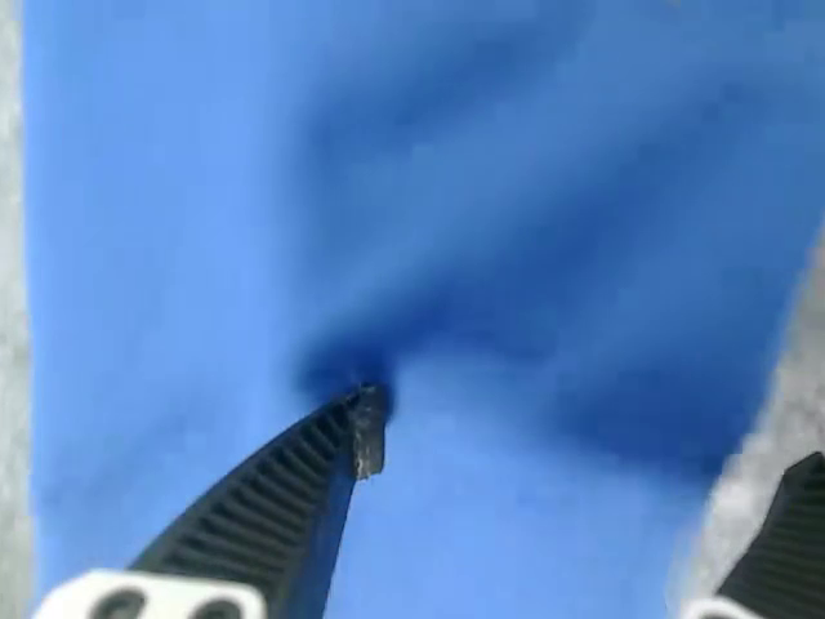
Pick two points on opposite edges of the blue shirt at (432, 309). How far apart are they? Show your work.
Real span ≈ 18.0 cm
Opposite edges: (32, 309), (788, 309)
Span in pixels = 788 − 32 = 756 px
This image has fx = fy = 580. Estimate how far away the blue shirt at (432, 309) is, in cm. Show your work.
Depth = focal length × real span / span in pixels = 580 × 18.0 / 756 = 13.8 cm
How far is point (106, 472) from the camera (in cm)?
16.3
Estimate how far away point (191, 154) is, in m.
0.13
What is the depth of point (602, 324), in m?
0.13
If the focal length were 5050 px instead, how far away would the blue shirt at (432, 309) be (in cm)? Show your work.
Depth = focal length × real span / span in pixels = 5050 × 18.0 / 756 = 120.2 cm
